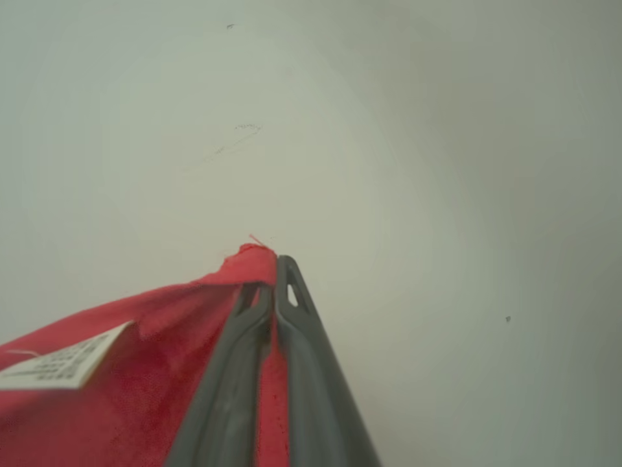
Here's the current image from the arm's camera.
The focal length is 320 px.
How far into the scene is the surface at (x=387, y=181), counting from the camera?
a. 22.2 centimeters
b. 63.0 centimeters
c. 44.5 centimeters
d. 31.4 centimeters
d
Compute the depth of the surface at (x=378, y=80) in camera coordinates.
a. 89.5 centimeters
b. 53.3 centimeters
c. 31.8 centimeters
c
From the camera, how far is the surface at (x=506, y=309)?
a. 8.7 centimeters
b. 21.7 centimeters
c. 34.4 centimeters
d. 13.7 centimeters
c
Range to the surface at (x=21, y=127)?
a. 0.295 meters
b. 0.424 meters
a
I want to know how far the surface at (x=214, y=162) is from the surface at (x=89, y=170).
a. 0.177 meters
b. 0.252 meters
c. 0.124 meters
c
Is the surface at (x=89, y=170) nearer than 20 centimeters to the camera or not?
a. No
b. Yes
a
